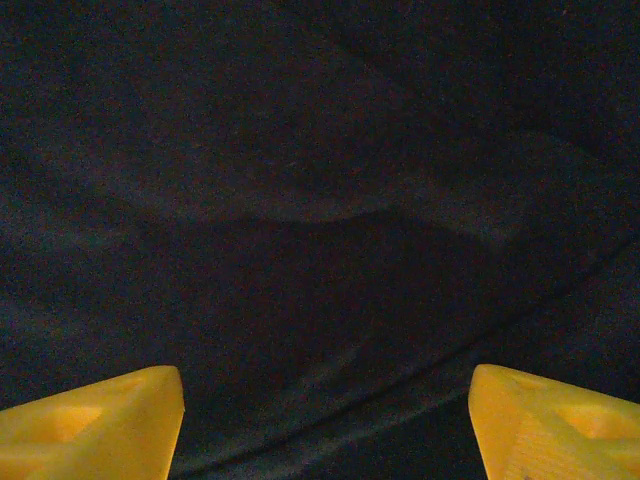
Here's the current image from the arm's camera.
what is distance of the spot at pixel x=523, y=237 to the camera
Approximately 3.7 in.
Give the depth of the spot at pixel x=323, y=220 relative to the camera.
I'd say 4.1 in.
The spot at pixel x=163, y=206 nearer to the lens than the spot at pixel x=523, y=19? Write 1 for yes and 0 for no.
0
Estimate, in the real 3D scene, the distance from the spot at pixel x=523, y=237 to the spot at pixel x=330, y=203.
Somewhere around 1.9 in.
Estimate the camera's range to the spot at pixel x=446, y=453.
It's 4.5 in away.
camera to the spot at pixel x=541, y=66 distance pls
It's 3.4 in away.
